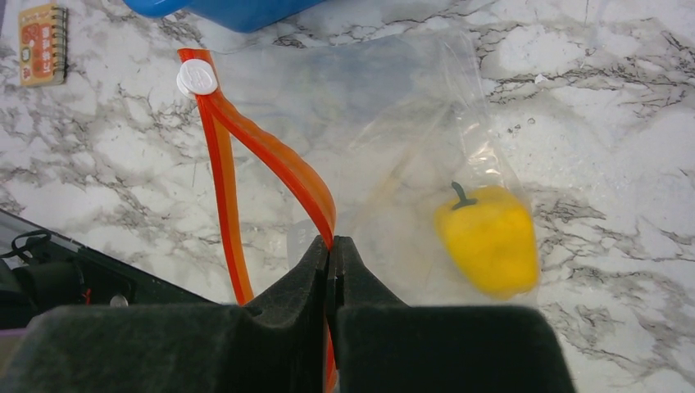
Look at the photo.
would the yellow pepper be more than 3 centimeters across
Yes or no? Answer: Yes.
